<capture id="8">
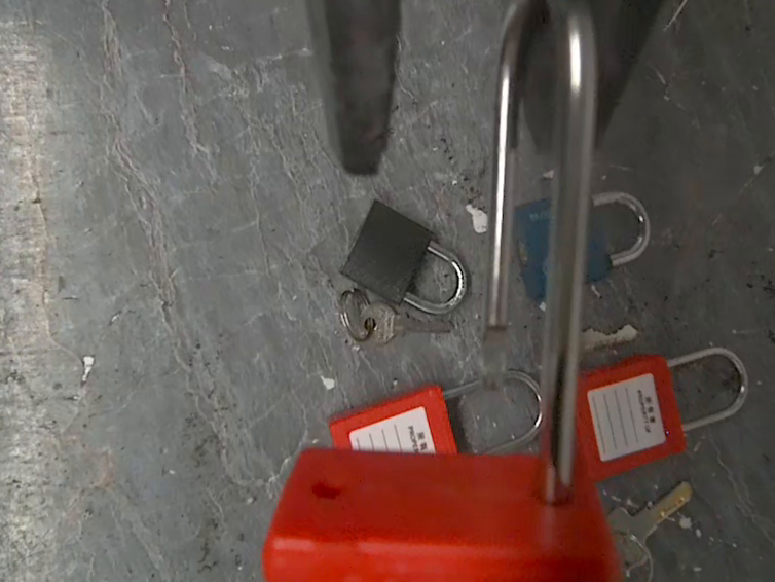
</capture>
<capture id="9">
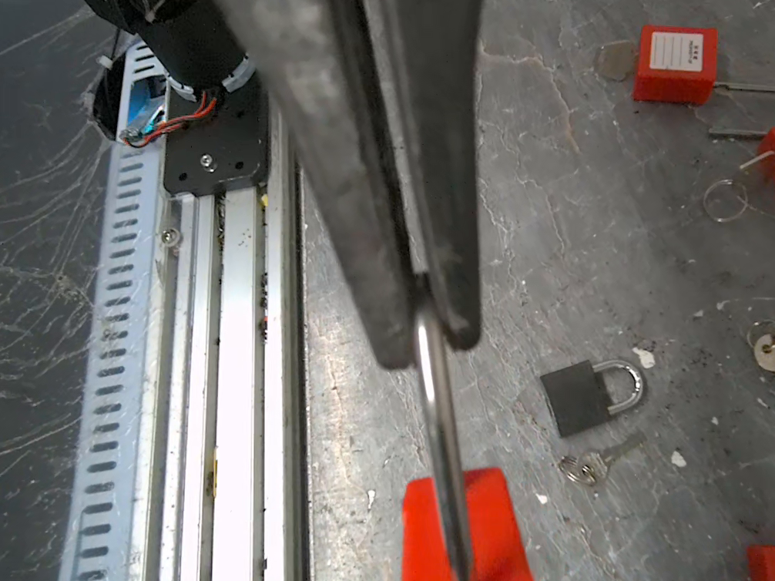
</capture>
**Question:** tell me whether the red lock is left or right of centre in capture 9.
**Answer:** Right

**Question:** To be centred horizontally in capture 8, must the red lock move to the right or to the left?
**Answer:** Left

